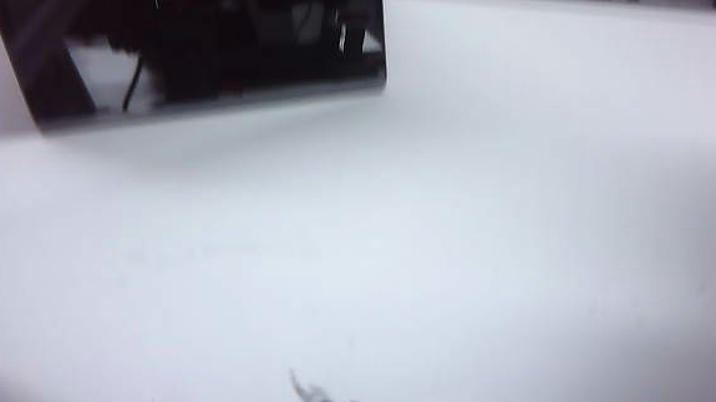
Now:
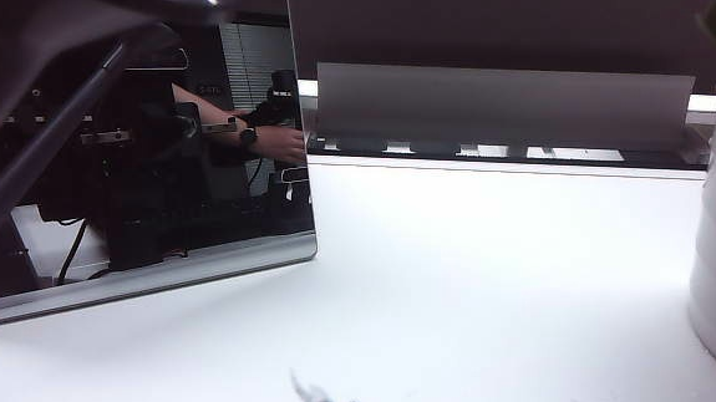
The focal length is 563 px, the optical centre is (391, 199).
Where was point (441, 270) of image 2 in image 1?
[520, 110]
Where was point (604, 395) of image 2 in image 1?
[693, 244]
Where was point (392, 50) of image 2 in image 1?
out of view
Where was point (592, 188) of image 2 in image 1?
[695, 32]
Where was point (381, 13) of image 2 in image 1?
out of view
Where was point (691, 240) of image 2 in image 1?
out of view
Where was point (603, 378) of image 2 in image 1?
[693, 228]
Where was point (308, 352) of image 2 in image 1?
[379, 181]
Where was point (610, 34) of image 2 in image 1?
out of view
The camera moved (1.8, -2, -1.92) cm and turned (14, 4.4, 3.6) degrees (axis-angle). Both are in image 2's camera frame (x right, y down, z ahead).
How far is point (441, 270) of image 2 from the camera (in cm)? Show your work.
Match in image 1: (520, 110)
Lens distortion: small
Without the rotation = (520, 110) rotated by (-14, -4.4, -3.6) degrees = (473, 242)
Disparity in x = 473 − 441 = 32 px
Pixels from centre = 473 − 391 = 82 px
Depth = (focal length × move right − pixels from centre × move ahead) / disparity = (563 × 1.8 − 82 × (-1.92)) / 32 = (1013.4 − (-157.44)) / 32 = 1170.84 / 32 = 36.6 cm
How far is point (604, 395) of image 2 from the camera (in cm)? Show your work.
Match in image 1: (693, 244)
Lens distortion: small
Without the rotation = (693, 244) rotated by (-14, -4.4, -3.6) degrees = (658, 365)
Disparity in x = 658 − 604 = 54 px
Pixels from centre = 658 − 391 = 267 px
Depth = (focal length × move right − pixels from centre × move ahead) / disparity = (563 × 1.8 − 267 × (-1.92)) / 54 = (1013.4 − (-512.64)) / 54 = 1526.04 / 54 = 28.3 cm
